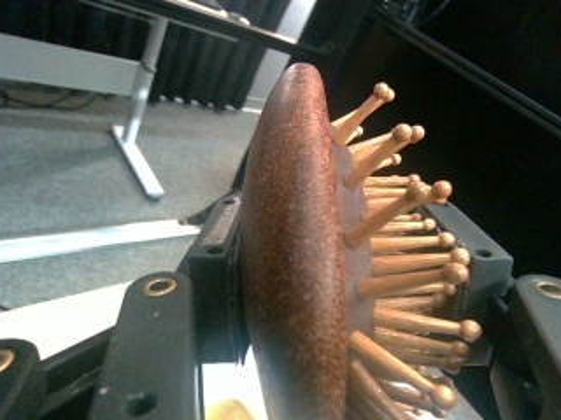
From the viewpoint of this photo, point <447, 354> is 3.0 in away.
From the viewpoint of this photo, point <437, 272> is 3.1 in away.
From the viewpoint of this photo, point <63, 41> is 63.8 in away.
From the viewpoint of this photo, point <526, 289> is 2.8 in away.
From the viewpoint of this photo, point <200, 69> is 88.8 in away.
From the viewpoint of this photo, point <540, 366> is 2.3 in away.
